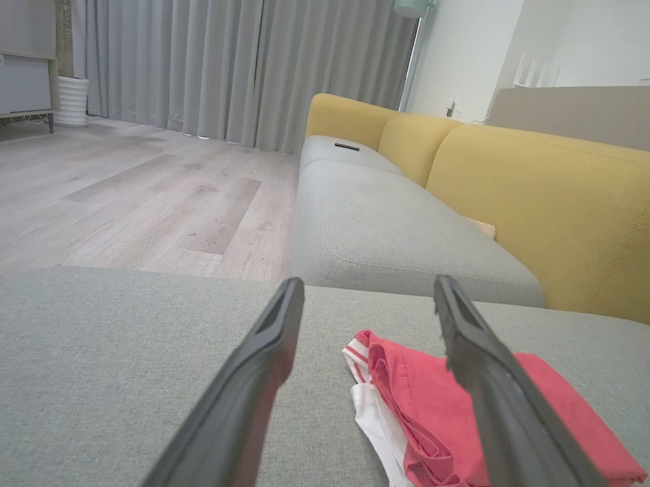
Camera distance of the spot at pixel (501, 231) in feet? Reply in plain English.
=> The camera is 3.3 feet from the spot at pixel (501, 231).
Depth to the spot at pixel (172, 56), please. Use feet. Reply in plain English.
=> It's about 11.0 feet away.
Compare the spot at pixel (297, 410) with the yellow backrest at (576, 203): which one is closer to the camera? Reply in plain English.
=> The spot at pixel (297, 410), it seems.
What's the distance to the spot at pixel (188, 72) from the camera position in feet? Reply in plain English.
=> Estimated at 11.2 feet.
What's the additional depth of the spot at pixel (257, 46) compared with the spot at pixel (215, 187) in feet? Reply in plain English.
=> 4.2 feet, approximately.
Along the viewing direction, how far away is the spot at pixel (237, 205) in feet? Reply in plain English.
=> Close to 6.0 feet.
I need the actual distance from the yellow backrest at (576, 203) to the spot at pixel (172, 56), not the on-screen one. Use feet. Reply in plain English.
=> approx 12.2 feet
